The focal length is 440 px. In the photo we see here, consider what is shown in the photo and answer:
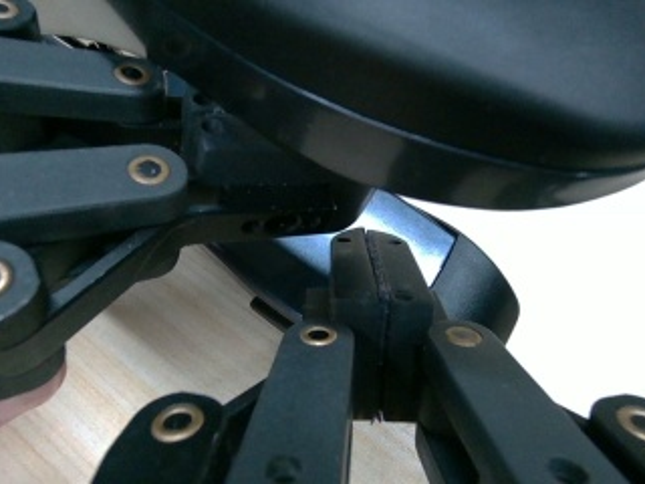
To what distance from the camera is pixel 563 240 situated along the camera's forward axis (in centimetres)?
13.5

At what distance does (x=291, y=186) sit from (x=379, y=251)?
0.029 m

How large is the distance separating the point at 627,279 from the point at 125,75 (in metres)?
0.141

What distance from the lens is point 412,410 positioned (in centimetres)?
7.6

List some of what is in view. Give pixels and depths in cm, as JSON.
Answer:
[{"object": "black lid", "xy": [464, 83], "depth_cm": 3.8}]

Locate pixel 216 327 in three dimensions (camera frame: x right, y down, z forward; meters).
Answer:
(-0.030, 0.024, 0.125)

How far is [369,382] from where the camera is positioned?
75 millimetres

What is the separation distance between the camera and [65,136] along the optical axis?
0.067 m

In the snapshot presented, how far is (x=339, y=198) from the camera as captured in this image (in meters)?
0.074

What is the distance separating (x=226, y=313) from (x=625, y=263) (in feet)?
0.395

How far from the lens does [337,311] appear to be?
0.074 m

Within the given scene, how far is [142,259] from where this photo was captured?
0.183 ft

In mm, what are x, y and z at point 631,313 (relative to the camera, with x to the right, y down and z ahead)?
(89, 21, 124)

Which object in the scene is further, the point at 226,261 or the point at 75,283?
the point at 226,261

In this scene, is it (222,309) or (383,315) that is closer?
(383,315)

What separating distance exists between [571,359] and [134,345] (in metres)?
0.122

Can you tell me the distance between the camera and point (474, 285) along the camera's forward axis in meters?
0.114

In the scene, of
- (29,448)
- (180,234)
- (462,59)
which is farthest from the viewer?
(29,448)
